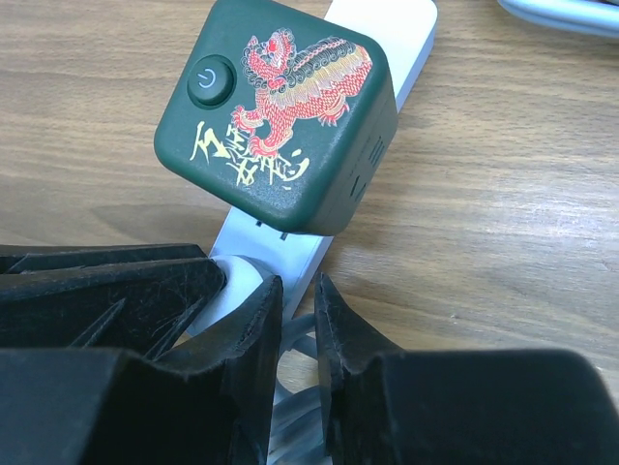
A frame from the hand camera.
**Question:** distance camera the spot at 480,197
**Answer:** approx. 16.9 centimetres

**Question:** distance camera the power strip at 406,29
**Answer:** approx. 15.3 centimetres

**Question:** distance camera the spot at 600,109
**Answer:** approx. 15.7 centimetres

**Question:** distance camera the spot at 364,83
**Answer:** approx. 9.9 centimetres

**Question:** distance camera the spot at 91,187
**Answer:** approx. 22.7 centimetres

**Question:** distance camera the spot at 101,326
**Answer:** approx. 12.2 centimetres

